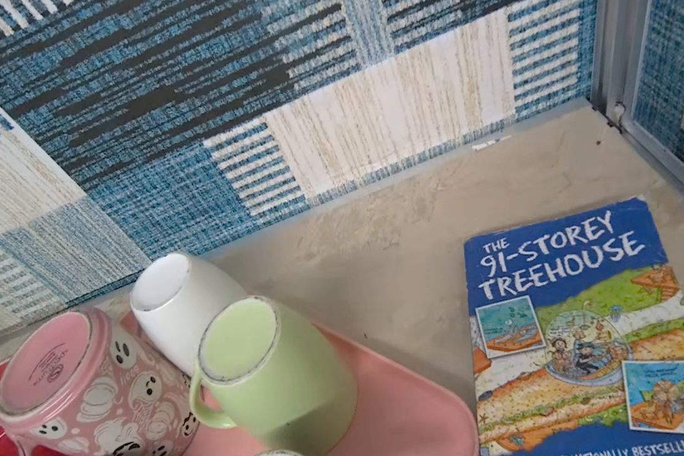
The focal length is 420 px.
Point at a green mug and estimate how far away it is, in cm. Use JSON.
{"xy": [275, 374], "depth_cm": 24.6}
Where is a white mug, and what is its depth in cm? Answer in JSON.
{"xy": [183, 293], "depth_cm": 30.7}
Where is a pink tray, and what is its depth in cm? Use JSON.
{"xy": [409, 447], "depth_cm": 29.3}
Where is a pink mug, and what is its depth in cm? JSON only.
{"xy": [91, 394], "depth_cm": 27.3}
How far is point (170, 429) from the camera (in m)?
0.329
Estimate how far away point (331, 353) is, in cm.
29.8
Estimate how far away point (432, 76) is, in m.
0.434
